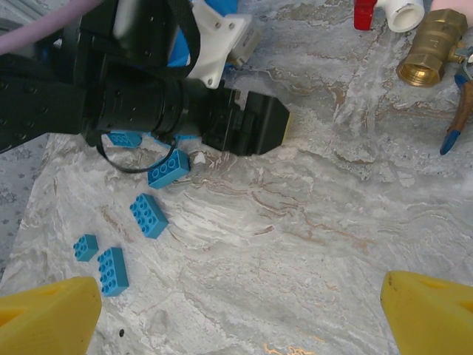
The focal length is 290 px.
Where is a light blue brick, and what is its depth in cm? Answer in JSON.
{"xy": [86, 248], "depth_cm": 46.3}
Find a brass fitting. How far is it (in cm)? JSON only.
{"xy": [442, 29], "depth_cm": 24.8}
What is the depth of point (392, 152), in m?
0.272
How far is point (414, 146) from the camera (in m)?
0.263
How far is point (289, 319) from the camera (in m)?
0.278
